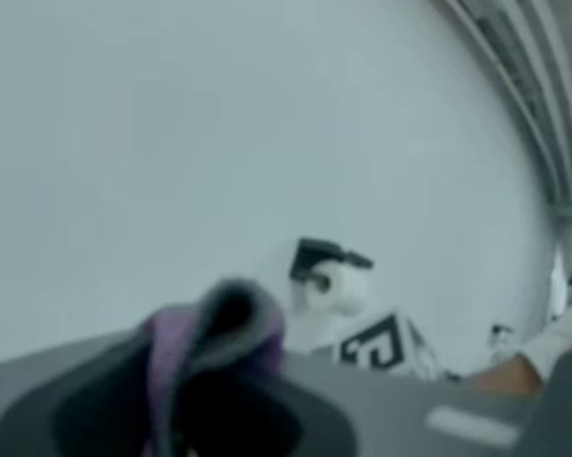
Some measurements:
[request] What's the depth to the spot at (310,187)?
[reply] Estimated at 27.9 inches.
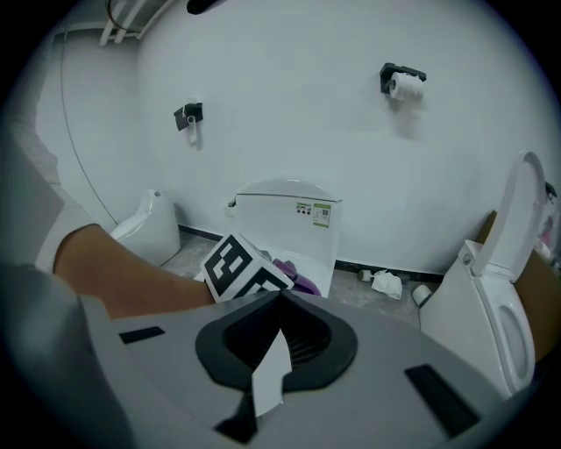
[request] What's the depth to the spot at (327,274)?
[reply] Estimated at 15.6 inches.
